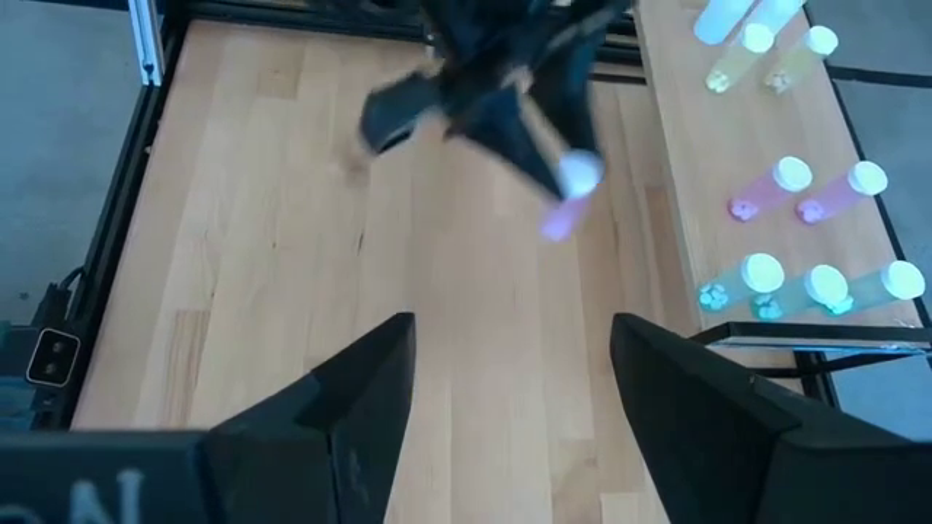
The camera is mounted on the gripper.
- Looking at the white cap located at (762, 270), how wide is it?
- about 27 mm
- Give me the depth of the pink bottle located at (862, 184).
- about 356 mm
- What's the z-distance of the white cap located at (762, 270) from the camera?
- about 314 mm
